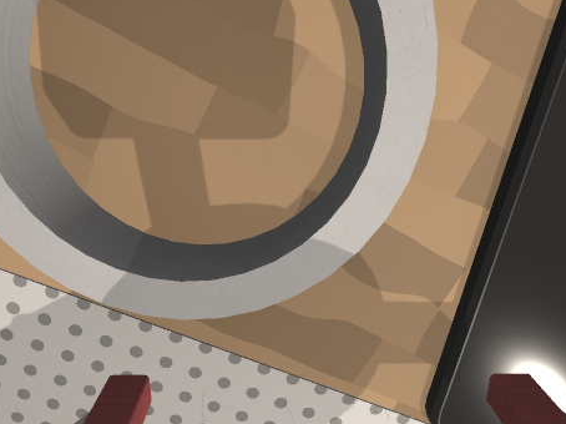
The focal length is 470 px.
**What's the depth of the spot at pixel (547, 186) in this frame?
(A) 2.2 in
(B) 14.8 in
(C) 7.9 in
(D) 4.2 in**
D

**Can you tell how far the spot at pixel (536, 84) is from the camera?
(A) 4.2 in
(B) 2.2 in**
A

**Quick one: depth of the spot at pixel (261, 91)?
(A) 6.2 in
(B) 4.3 in**
B

**Distance from camera: which is greater, the spot at pixel (272, 243) or the spot at pixel (75, 392)?
(A) the spot at pixel (272, 243)
(B) the spot at pixel (75, 392)**
B

